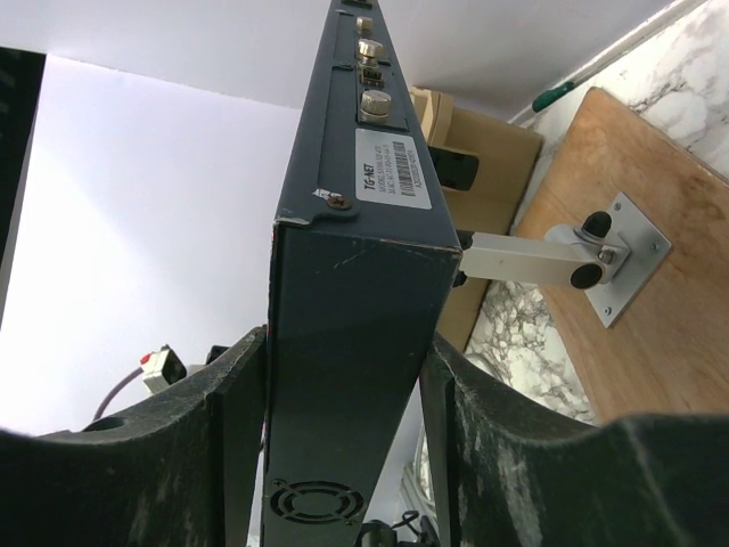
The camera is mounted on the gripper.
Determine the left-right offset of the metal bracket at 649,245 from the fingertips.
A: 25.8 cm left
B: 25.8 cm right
B
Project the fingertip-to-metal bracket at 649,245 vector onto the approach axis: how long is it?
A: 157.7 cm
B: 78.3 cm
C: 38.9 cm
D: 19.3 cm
D
